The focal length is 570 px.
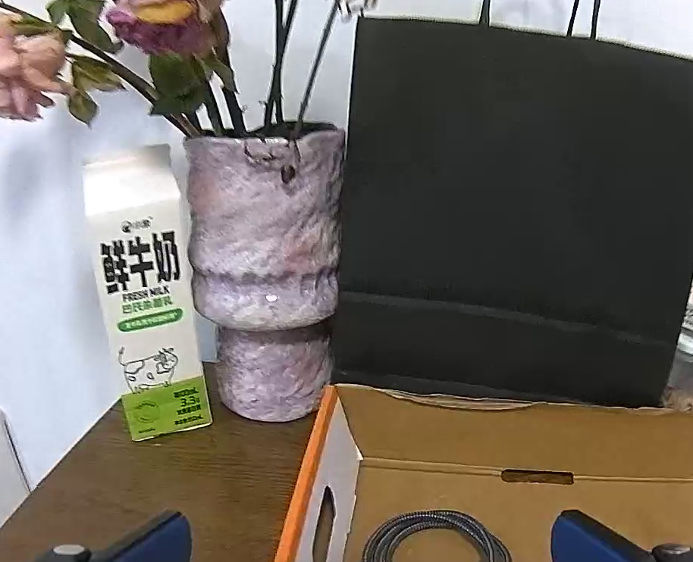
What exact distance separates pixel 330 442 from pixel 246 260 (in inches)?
5.69

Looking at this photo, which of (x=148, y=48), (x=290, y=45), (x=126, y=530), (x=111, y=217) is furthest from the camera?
(x=290, y=45)

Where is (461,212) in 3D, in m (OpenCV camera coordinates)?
(0.077, -0.048, 0.381)

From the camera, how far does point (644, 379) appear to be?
37.3cm

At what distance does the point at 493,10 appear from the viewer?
1.399 ft

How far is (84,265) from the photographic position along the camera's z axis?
608 mm

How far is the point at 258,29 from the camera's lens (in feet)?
1.564

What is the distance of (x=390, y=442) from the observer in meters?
0.409

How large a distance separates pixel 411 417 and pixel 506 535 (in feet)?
0.358

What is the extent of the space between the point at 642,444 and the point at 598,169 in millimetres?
211

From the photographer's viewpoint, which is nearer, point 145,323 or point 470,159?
point 470,159

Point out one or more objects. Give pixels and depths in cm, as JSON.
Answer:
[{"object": "black paper bag", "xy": [527, 235], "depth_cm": 37.3}, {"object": "open cardboard box", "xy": [534, 448], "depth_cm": 39.4}, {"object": "milk carton", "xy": [148, 296], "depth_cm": 41.0}]

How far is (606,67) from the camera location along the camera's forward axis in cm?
32.2

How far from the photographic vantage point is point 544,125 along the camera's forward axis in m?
0.347

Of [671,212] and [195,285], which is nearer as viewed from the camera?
[671,212]

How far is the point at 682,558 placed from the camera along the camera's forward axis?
81mm

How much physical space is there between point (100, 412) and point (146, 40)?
0.534 metres

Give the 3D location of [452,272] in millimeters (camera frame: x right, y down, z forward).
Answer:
(74, -7, 395)
